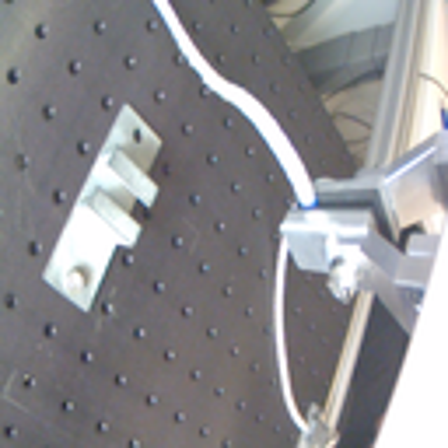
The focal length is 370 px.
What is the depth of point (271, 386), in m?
0.29
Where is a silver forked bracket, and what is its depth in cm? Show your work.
Pixel: (99, 218)
Opposite edges: (82, 197), (139, 224)
Size in pixels = √((139 - 82)² + (224 - 197)²) = 63 px
True size ≈ 3.0 cm
Depth = focal length × true size / size in pixels = 370 × 3.0 / 63 = 17.6 cm
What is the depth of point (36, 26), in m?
0.17
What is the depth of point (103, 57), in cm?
19.9
